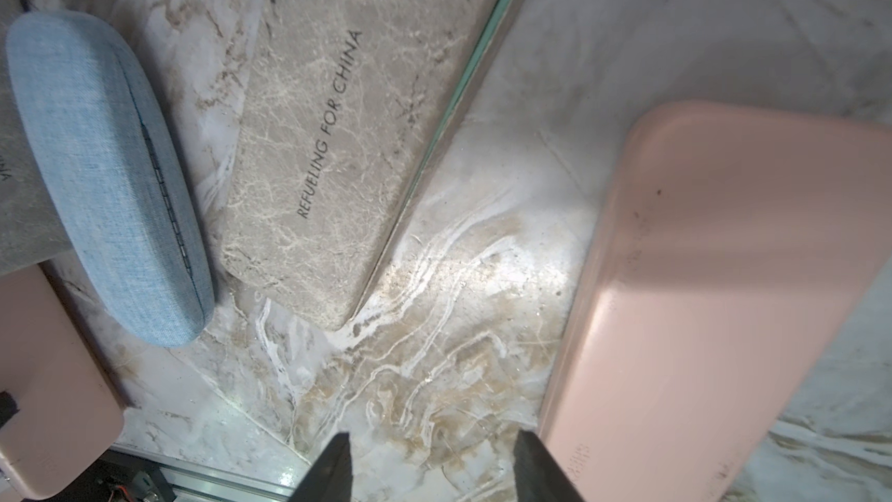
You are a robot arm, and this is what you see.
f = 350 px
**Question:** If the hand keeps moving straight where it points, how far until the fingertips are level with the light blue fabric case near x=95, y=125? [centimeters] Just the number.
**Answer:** 8.8

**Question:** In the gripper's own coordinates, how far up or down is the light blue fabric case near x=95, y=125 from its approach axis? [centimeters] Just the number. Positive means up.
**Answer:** +6.7

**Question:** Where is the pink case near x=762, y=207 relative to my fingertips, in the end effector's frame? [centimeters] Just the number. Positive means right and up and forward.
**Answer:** [+9.0, +5.5, +3.0]

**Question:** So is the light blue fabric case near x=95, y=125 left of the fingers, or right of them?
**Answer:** left

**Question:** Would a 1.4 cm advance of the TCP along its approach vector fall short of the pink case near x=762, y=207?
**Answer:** Yes.

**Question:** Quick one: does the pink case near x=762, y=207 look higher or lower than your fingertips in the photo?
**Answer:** Higher.

